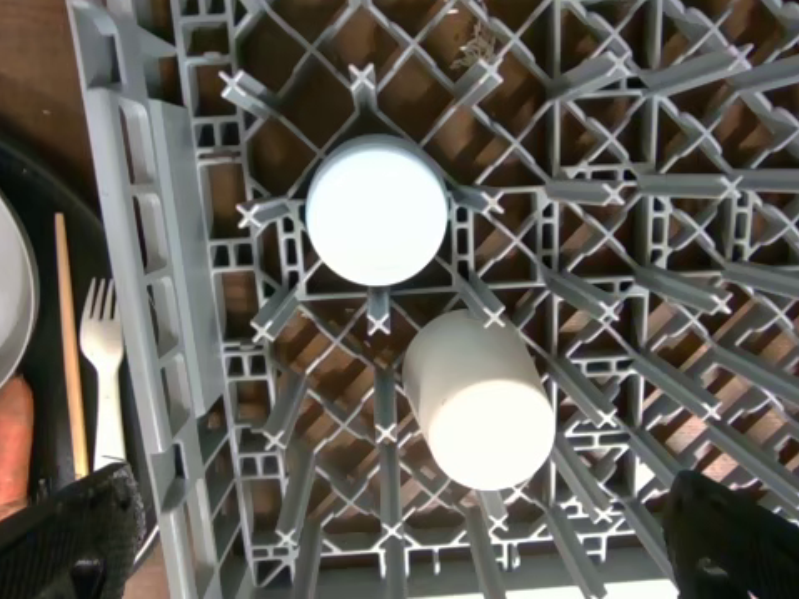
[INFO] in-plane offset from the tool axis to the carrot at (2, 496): 9.7 inches to the left, 7.1 inches down
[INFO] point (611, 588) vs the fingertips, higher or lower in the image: lower
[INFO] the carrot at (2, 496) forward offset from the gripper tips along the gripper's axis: 7.0 inches
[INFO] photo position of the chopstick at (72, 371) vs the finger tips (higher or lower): higher
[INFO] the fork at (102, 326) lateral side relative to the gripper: left
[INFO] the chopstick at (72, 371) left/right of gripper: left
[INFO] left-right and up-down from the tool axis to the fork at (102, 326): 7.0 inches to the left, 3.1 inches down
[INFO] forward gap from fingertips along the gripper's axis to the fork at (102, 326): 8.4 inches
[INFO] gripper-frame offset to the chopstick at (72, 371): 8.0 inches to the left, 4.3 inches down, 8.3 inches forward
